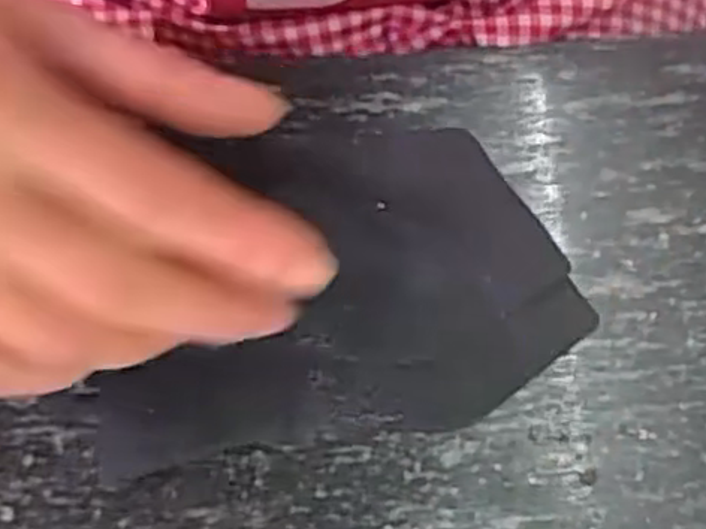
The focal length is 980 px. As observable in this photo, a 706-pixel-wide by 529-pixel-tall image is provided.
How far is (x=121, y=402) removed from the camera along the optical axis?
0.854 ft

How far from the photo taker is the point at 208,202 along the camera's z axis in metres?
0.22

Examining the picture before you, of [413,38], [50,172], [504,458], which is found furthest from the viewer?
[413,38]

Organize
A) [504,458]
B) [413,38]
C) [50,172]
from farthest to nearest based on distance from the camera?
[413,38] → [504,458] → [50,172]

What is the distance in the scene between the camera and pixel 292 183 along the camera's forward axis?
27.0 cm

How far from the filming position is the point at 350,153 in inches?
10.79

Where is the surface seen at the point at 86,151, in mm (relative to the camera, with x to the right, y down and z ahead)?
(-56, -24, 210)

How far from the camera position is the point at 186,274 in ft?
0.72

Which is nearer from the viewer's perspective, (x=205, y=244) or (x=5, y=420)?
(x=205, y=244)

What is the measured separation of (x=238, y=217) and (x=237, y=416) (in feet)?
0.21

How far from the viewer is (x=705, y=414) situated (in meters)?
0.25

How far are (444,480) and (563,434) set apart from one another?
0.110ft

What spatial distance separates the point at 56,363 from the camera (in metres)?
0.22

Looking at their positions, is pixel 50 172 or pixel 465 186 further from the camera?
pixel 465 186

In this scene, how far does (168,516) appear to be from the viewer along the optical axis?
0.843 feet

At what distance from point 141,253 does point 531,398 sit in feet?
0.36

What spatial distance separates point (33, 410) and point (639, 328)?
0.535ft

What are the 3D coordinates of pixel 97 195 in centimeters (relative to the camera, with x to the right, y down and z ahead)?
(-5.3, -1.5, 21.0)

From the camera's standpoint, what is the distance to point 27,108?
206mm

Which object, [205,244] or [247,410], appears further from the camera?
[247,410]

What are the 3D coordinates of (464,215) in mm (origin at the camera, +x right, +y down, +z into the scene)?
(30, -13, 265)

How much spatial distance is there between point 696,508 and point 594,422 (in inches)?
1.33

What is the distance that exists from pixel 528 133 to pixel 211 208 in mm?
104
